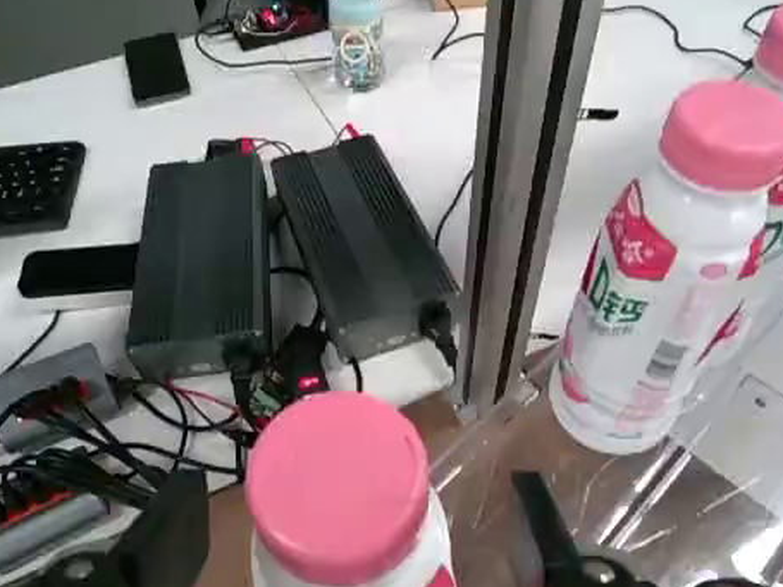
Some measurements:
Question: which is tinier in reality, the bottle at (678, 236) or the pink cap at (338, 465)?
Answer: pink cap

Question: Up or down in the image: which way must the bottle move to reach the pink cap at (338, 465)?
Answer: down

Question: To get the pink cap at (338, 465) to the black keyboard at (6, 190), which way does it have to go in the frame: down or up?
Answer: up

Question: If the robot picked up the bottle, would it need to carry it left or right to reach the pink cap at (338, 465)?
Answer: left

Question: relative to the camera, is the black keyboard at (6, 190) farther or closer than the bottle?
Answer: farther

